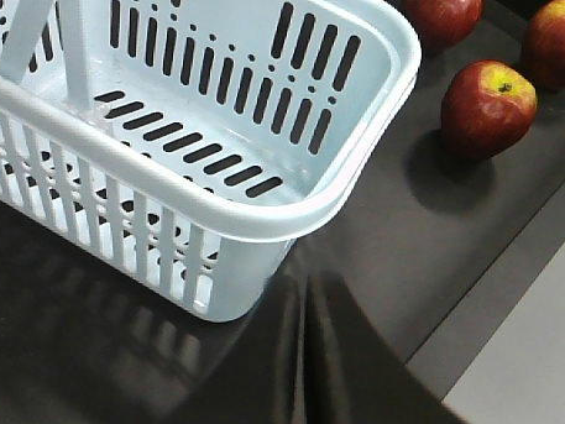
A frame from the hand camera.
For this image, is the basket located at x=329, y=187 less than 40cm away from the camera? yes
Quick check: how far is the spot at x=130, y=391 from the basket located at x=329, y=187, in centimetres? 16.7cm
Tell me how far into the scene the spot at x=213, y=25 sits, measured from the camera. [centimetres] 41.9cm
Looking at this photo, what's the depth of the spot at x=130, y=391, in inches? 13.7in
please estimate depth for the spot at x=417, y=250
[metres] 0.444m
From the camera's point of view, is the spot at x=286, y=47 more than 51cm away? no
